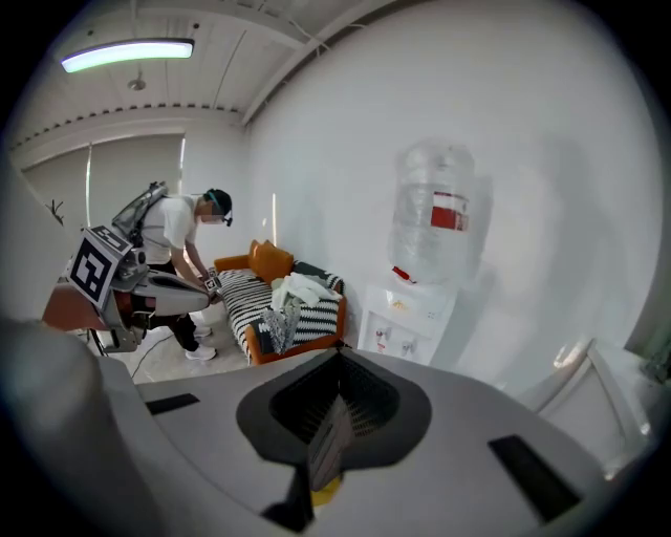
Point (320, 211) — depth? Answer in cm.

111.8cm

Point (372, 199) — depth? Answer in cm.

81.5cm

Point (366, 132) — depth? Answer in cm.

74.3cm

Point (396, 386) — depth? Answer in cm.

6.2cm

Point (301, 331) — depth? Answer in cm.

79.9cm

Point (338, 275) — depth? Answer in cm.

110.0cm

